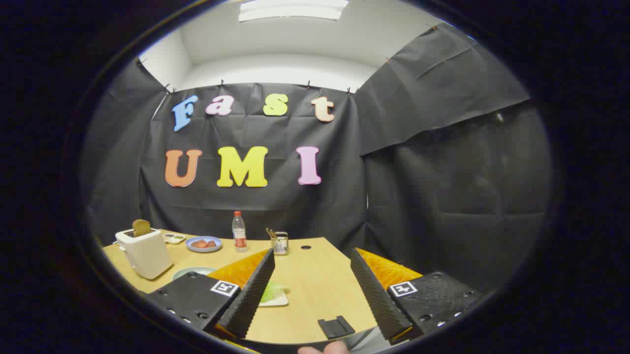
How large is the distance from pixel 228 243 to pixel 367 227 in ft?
3.222

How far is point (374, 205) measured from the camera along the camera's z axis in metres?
1.088

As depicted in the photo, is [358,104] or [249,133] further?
[358,104]

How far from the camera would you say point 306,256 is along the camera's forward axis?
0.645 meters

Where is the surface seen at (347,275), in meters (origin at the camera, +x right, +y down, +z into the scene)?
(0.099, 0.393, 0.465)

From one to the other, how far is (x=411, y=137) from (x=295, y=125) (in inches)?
33.07

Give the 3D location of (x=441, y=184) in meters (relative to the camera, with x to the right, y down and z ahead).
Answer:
(0.563, 0.022, 0.570)

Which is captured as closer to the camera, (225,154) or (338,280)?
(338,280)

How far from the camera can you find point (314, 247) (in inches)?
30.42

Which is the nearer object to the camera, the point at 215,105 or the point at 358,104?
the point at 215,105

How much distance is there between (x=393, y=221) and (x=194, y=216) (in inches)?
52.97

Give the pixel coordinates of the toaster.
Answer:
(145,253)

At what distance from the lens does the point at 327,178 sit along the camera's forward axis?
118.0 cm

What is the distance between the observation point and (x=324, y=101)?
1.235 metres

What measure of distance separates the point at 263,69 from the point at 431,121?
5.544ft

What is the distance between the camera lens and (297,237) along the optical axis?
1066 millimetres

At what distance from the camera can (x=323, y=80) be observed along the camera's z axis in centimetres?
129.8

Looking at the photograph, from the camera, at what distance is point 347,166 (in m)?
1.193
